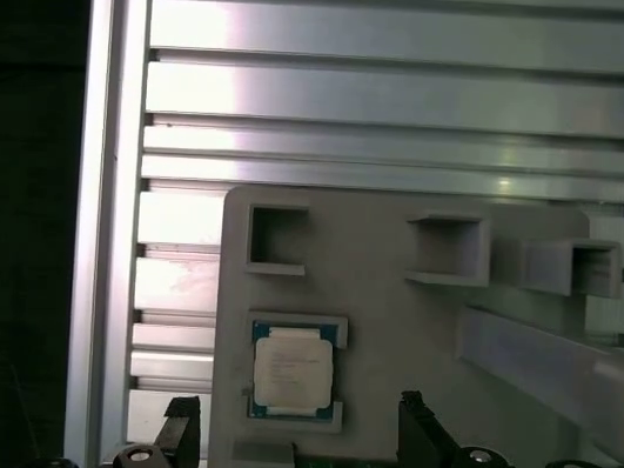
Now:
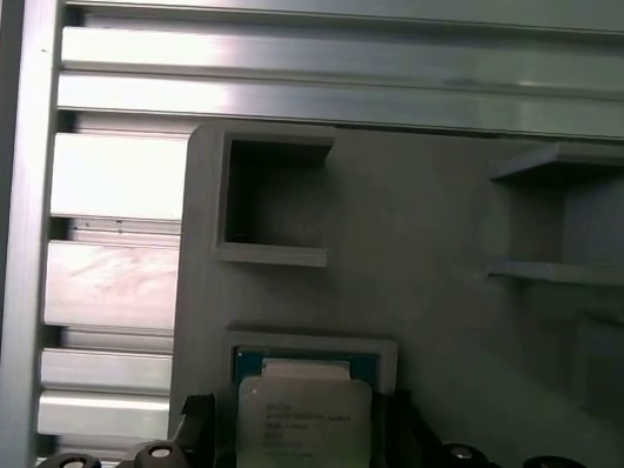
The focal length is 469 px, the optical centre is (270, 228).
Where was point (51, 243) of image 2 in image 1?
[137, 260]
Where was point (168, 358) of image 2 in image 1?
[212, 329]
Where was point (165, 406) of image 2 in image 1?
[211, 358]
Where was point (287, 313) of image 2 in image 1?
[283, 301]
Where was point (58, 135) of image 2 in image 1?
[141, 193]
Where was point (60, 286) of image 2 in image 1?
[143, 286]
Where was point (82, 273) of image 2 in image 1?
[158, 278]
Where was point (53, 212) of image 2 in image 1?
[138, 241]
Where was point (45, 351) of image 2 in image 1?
[135, 325]
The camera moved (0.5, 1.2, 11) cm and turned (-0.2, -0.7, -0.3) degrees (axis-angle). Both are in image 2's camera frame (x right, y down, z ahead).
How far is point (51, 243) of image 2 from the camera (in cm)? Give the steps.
Same point in image 1: (137, 260)
Lens distortion: small
Without the rotation = (137, 260) rotated by (0.2, 0.7, 0.3) degrees = (143, 258)
Disparity in x = 143 - 51 = 92 px
Pixels from centre = 143 - 270 = -127 px
Depth = (focal length × move right - pixels from centre × move ahead) / disparity = (469 × 0.5 - (-127) × 11) / 92 = (234.5 - (-1397)) / 92 = 1631.5 / 92 = 17.7 cm
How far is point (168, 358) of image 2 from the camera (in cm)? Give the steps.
Same point in image 1: (212, 329)
Lens distortion: small
Without the rotation = (212, 329) rotated by (0.2, 0.7, 0.3) degrees = (217, 327)
Disparity in x = 217 - 168 = 49 px
Pixels from centre = 217 - 270 = -53 px
Depth = (focal length × move right - pixels from centre × move ahead) / disparity = (469 × 0.5 - (-53) × 11) / 49 = (234.5 - (-583)) / 49 = 817.5 / 49 = 16.7 cm
